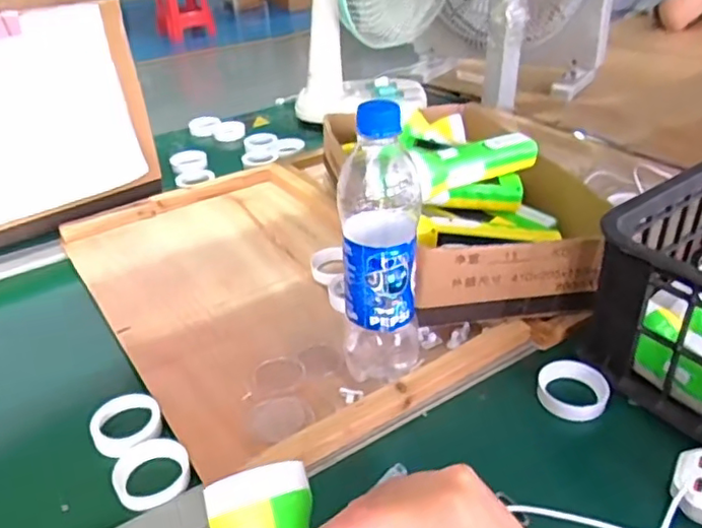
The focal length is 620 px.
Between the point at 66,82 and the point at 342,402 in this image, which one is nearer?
the point at 342,402

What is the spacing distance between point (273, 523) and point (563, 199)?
1.664 ft

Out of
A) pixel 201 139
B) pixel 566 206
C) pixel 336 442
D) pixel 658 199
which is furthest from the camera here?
pixel 201 139

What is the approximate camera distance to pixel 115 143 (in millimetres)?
778

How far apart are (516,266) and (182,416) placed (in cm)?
30.4

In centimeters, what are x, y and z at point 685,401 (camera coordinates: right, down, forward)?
(25.8, 10.6, 47.9)

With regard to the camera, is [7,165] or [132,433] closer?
[132,433]

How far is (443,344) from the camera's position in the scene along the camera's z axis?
0.571m

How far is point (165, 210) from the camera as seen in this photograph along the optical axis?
0.822 m

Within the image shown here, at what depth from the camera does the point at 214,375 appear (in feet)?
1.795

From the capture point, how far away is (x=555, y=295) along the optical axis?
1.825 ft

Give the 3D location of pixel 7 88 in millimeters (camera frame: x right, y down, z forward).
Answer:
(-389, -198, 702)

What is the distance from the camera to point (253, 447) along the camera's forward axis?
473mm

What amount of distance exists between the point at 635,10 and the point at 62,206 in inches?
64.23

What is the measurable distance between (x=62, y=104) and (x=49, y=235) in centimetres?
16.9

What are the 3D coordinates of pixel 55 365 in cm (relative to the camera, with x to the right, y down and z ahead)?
(-39.9, 13.6, 83.7)

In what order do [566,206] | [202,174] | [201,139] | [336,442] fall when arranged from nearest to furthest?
[336,442]
[566,206]
[202,174]
[201,139]

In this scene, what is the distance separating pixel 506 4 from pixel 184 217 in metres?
0.607

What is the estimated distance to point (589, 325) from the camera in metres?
0.538

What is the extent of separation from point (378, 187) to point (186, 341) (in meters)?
0.259

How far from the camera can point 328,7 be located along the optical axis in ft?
3.358

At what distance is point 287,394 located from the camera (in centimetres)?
51.3

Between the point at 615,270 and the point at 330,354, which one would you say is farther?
the point at 330,354
